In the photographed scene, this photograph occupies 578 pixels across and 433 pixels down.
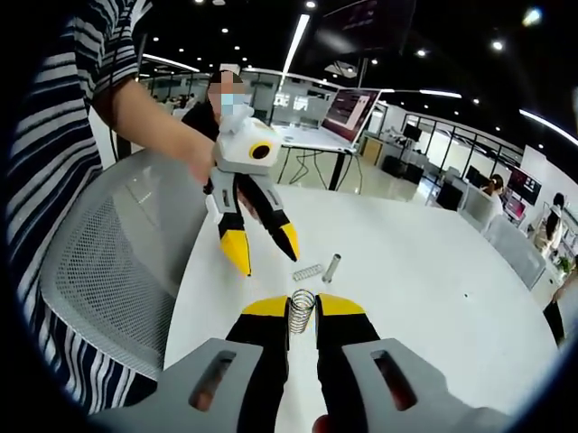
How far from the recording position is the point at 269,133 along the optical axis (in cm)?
20.9

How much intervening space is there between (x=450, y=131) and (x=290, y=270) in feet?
19.365

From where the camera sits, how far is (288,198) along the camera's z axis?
0.537 m

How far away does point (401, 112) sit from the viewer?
14.889 feet

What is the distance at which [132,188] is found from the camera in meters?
0.218

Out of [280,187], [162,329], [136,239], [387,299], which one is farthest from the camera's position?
[280,187]

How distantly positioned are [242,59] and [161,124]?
5.487 m

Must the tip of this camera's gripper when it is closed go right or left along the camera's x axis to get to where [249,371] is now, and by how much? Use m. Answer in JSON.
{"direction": "left", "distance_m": 0.018}

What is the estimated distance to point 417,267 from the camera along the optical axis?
14.56 inches

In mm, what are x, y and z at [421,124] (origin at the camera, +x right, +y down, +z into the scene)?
(3713, -2643, 4314)

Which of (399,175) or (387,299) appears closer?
(387,299)

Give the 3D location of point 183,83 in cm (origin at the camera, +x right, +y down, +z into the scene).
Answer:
(-294.2, -345.9, 353.3)

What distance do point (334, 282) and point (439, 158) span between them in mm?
5679

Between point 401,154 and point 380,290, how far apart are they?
485.0 centimetres

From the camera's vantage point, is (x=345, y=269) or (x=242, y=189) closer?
(x=242, y=189)

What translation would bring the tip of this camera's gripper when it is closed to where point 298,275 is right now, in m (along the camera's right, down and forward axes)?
(0.001, 0.038, 0.177)

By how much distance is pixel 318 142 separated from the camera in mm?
599

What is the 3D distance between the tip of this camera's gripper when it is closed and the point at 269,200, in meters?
0.142

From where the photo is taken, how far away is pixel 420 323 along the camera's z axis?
0.777 ft

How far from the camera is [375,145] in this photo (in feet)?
14.212

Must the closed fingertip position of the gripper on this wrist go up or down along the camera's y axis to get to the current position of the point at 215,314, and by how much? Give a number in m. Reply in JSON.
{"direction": "down", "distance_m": 0.070}

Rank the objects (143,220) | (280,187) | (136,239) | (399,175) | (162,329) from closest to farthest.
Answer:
1. (162,329)
2. (136,239)
3. (143,220)
4. (280,187)
5. (399,175)

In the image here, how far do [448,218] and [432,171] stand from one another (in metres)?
4.896

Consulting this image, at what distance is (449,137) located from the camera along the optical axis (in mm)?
3668

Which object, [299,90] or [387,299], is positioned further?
[299,90]

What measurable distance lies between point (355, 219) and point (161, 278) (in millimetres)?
470

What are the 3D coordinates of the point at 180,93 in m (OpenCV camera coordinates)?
(-3.041, -3.201, 3.634)
